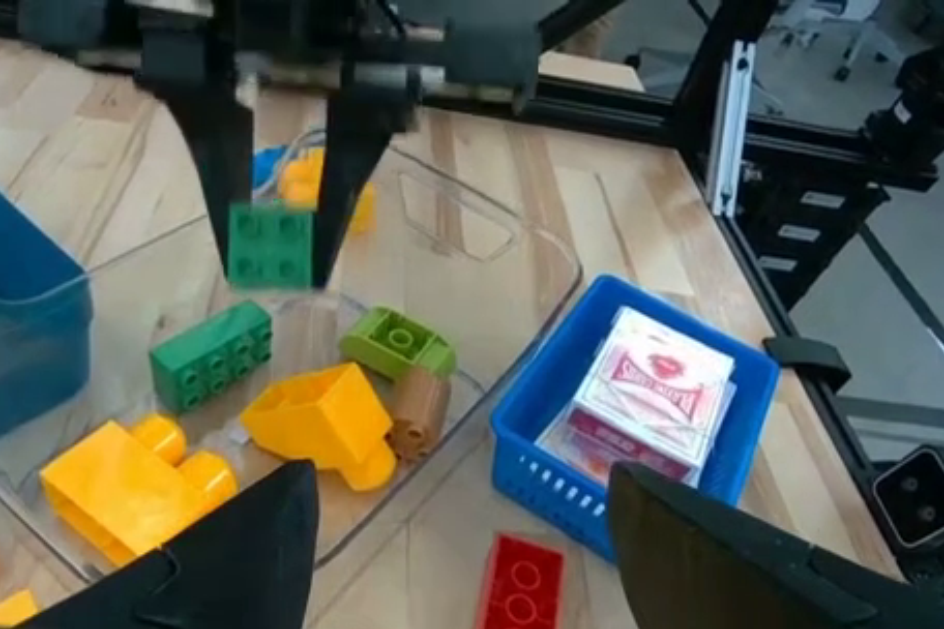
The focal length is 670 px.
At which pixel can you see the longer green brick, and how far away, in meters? 208,354, 0.340 metres
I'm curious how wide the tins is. I can't see the tins here.
